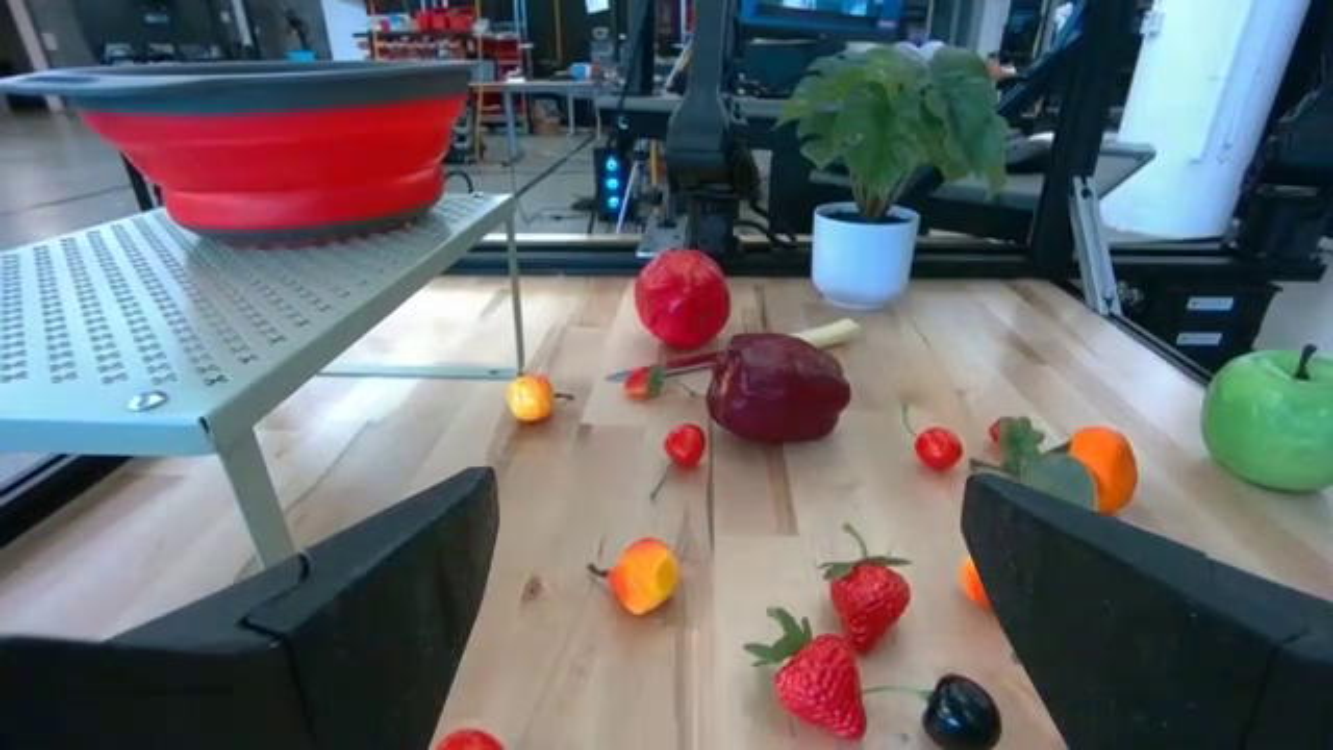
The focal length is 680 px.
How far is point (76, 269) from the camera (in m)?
0.311
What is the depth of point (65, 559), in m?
0.341
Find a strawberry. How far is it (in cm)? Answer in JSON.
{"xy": [817, 680], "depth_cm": 23.8}
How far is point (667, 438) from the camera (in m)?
0.438
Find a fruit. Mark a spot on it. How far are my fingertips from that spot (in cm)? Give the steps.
Where the fingertips would meet: pixel (735, 498), depth ≈ 11.0 cm
Fruit: pixel (1271, 392), depth ≈ 37.2 cm
Forward = object depth − fingertip depth = 37.2 − 11.0 = 26.2 cm
Right of the fingertips ≈ 32.4 cm
Down from the fingertips ≈ -1.2 cm
Straight-line distance = √(forward² + right² + down²) = √(26.2² + 32.4² + (-1.2)²) = 41.7 cm
